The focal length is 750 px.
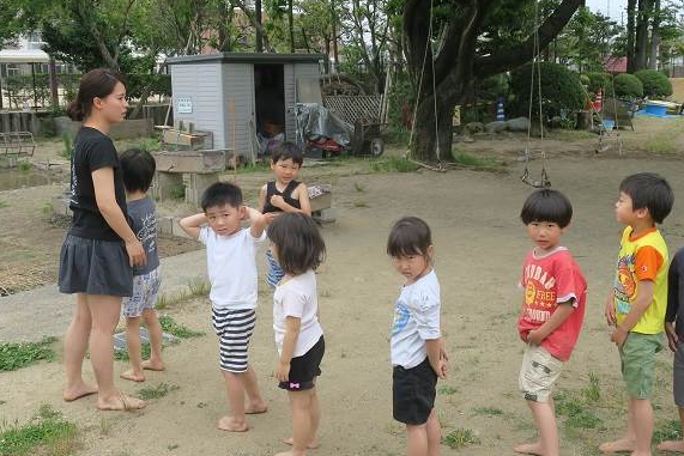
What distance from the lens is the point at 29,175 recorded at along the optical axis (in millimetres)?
15128

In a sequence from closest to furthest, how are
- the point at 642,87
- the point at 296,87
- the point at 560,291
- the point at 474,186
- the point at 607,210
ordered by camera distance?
the point at 560,291, the point at 607,210, the point at 474,186, the point at 296,87, the point at 642,87

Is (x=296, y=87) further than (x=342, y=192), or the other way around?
(x=296, y=87)

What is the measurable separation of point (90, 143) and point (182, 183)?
6.60 metres

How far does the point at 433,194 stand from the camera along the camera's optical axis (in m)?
10.5

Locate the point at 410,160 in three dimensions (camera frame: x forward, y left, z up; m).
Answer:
(13.08, -1.20, 1.18)

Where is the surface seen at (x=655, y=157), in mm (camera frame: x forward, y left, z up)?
(14338, -6157, 1382)

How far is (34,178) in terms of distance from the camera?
1459 centimetres

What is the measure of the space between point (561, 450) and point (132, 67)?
22.7 metres

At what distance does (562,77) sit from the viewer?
1992 centimetres

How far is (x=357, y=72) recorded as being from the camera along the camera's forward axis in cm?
2282

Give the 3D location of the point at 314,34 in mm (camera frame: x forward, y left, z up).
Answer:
(26687, 986, 6976)

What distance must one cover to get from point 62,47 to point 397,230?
858 inches

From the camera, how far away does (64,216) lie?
943cm

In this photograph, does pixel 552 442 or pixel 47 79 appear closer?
pixel 552 442

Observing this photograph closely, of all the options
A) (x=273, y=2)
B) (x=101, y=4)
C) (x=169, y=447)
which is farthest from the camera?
(x=101, y=4)

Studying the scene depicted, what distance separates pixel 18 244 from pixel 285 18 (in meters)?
19.5

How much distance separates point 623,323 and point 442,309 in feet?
7.99

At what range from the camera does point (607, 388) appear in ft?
13.1

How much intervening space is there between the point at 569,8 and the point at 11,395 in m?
9.48

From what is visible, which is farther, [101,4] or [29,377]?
[101,4]

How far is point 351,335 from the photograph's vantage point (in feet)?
16.2

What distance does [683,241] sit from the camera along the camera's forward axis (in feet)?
24.1
